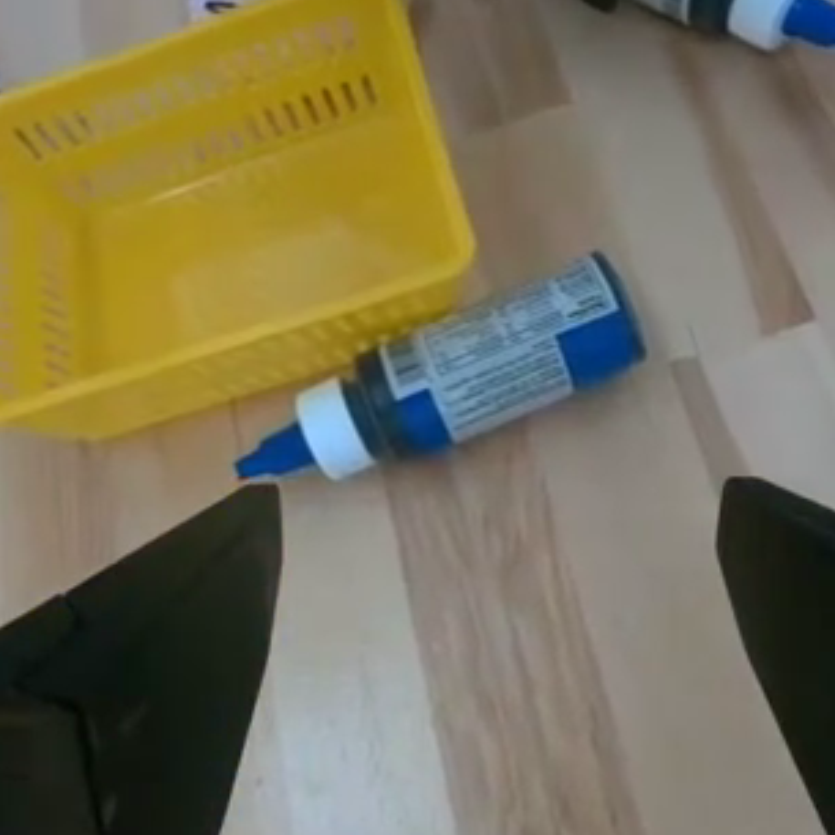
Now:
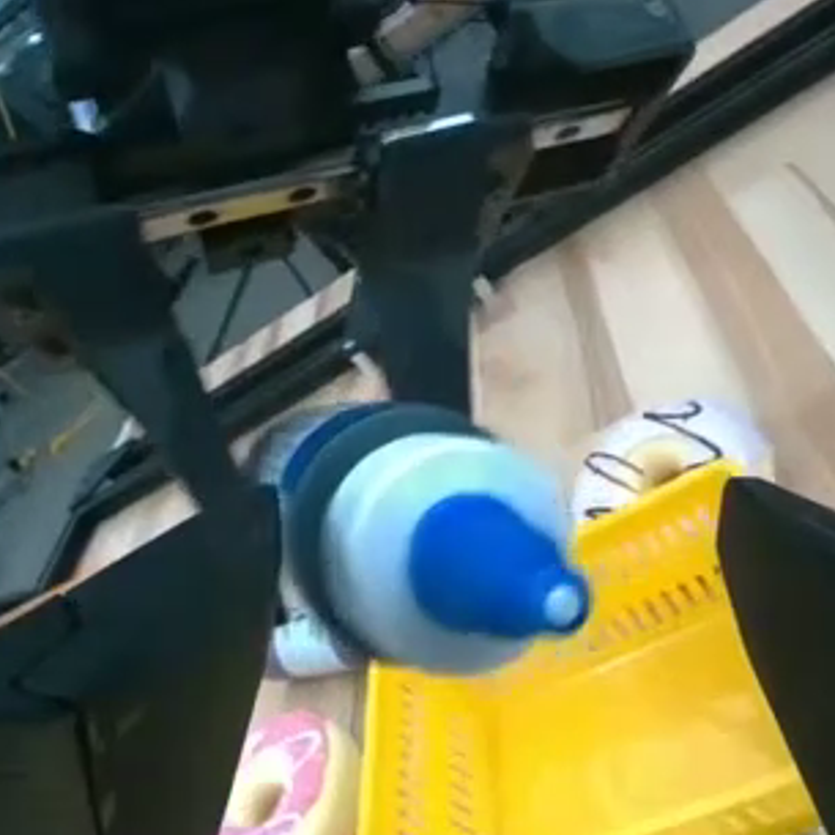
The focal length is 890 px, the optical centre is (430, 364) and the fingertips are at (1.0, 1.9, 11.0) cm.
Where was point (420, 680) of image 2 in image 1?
[1, 179]
